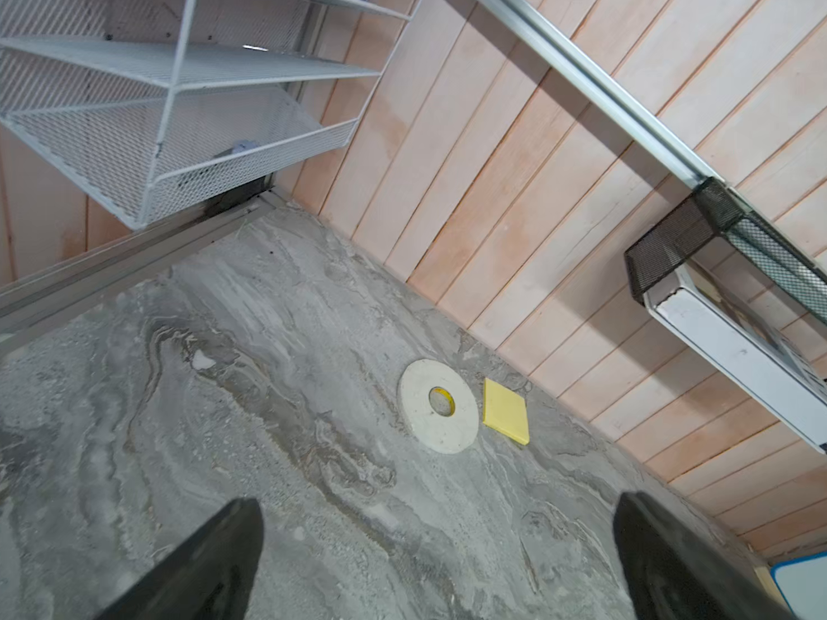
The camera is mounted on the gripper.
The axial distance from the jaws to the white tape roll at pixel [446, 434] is 27.9 centimeters.
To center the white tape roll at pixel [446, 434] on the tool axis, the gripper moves 0.9 centimeters to the right and 26.5 centimeters down.
